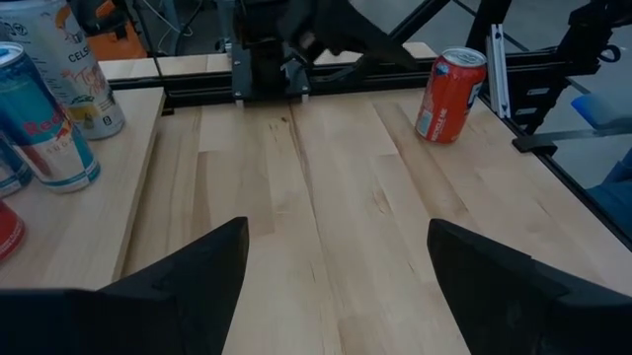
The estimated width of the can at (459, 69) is 6.2 centimetres.
